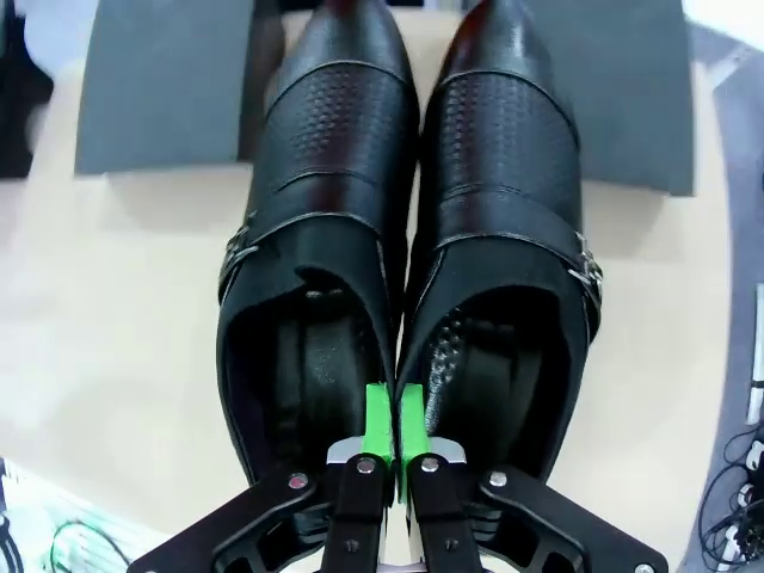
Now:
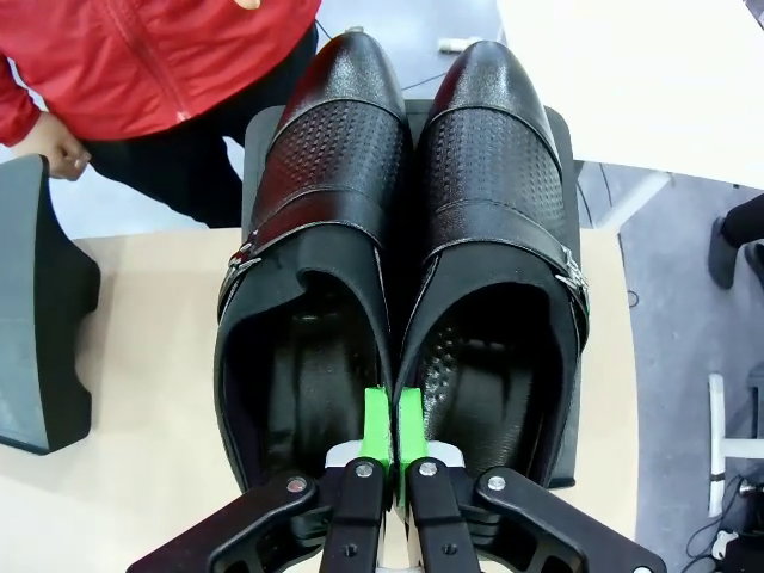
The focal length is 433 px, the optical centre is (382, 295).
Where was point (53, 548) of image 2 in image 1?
[188, 300]
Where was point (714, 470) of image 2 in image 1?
[755, 377]
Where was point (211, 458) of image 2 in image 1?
hidden
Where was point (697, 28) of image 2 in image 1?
out of view
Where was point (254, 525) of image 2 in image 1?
on the gripper
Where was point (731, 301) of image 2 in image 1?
out of view
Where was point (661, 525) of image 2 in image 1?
hidden
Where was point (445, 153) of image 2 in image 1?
moved
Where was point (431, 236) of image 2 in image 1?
moved
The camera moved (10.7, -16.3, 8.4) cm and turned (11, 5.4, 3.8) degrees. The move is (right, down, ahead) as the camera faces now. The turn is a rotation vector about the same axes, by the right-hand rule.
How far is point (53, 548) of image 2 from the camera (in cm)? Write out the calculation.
Match in image 1: (188, 300)
Lens distortion: too large to triangulate
Estimated depth ≈ 28.9 cm
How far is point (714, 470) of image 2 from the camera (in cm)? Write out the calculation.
Match in image 1: (755, 377)
Lens distortion: too large to triangulate
Estimated depth ≈ 101.2 cm
